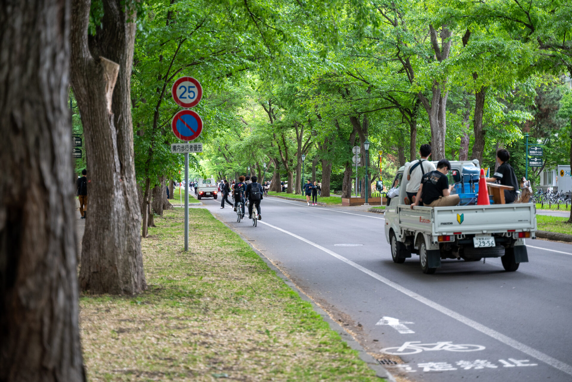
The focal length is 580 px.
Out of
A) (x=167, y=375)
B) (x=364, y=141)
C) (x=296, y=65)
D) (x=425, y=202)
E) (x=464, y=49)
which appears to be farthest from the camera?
(x=364, y=141)

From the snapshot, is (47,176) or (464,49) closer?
(47,176)

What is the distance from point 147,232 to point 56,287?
543 inches

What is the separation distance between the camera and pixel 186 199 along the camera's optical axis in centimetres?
1188

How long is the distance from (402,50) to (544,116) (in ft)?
84.2

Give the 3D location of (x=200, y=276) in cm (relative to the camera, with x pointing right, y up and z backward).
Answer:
(-134, -134, -920)

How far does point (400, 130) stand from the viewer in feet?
135

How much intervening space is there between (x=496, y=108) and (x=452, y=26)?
1174 centimetres

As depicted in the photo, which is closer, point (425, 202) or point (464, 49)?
point (425, 202)

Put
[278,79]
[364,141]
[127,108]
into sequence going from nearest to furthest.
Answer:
[127,108]
[278,79]
[364,141]

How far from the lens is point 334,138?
4578cm

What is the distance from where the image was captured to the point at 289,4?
1493 centimetres

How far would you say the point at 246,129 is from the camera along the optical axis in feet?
261

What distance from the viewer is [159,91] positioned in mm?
14742

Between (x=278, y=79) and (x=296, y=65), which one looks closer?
(x=278, y=79)

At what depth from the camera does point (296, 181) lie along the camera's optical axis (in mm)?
65938

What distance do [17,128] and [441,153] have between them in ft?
82.3

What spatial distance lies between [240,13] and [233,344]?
7.48m

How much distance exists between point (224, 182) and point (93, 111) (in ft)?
107

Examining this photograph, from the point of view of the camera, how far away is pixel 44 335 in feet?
8.42

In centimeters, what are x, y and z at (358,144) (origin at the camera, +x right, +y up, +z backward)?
(551, 348, -4416)

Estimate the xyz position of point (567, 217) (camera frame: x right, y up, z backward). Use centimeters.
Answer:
(1150, -106, -2380)

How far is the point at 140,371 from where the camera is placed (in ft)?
14.4
